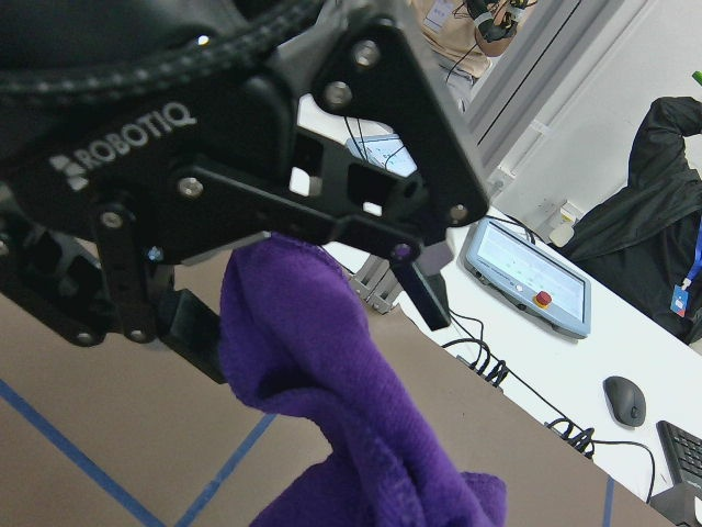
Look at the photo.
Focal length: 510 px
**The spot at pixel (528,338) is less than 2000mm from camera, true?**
yes

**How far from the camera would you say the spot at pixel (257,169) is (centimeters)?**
11.7cm

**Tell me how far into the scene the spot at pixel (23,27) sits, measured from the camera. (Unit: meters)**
0.090m

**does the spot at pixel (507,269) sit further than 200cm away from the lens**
no

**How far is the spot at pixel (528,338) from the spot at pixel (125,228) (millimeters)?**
961mm

